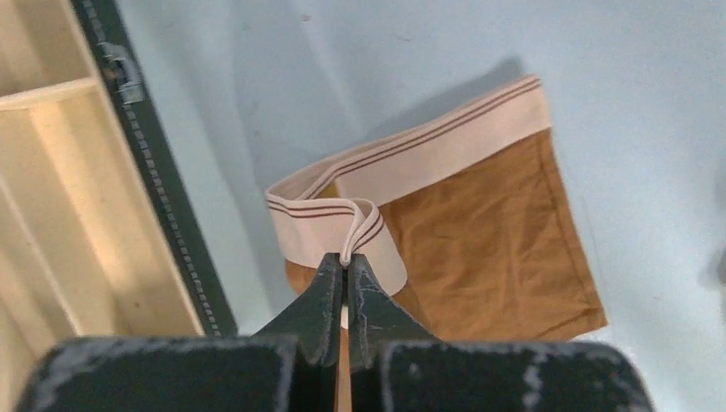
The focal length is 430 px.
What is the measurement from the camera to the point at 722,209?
33.7cm

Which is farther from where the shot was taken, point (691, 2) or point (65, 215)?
point (691, 2)

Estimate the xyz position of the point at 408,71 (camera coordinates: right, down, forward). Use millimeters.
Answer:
(28, -83, 263)

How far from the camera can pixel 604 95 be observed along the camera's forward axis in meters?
0.292

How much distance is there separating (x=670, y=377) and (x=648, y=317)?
7.3 cm

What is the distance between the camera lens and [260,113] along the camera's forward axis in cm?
25.3

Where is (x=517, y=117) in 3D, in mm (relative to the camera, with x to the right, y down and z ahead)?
(101, -58, 282)

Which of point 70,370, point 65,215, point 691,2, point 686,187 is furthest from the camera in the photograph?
point 686,187

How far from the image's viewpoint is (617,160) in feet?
1.009

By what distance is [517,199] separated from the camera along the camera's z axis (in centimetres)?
29.4

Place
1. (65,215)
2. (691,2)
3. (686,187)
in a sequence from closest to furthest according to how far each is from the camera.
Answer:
(65,215) < (691,2) < (686,187)

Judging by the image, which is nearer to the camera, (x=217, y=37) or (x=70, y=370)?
(x=70, y=370)

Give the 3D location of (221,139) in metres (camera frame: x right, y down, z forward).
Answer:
(-0.085, -0.040, 0.253)

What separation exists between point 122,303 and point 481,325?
0.799 ft

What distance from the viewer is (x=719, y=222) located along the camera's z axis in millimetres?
340

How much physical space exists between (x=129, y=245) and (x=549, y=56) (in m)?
0.292

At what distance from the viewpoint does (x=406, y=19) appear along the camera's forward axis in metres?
0.255

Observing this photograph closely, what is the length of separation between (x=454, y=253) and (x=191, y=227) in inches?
6.75

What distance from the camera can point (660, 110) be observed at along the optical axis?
0.996 ft

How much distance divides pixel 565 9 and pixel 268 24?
18.6cm

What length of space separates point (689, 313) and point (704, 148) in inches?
5.56

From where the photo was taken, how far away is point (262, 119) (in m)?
0.254

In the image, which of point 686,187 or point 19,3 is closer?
point 19,3
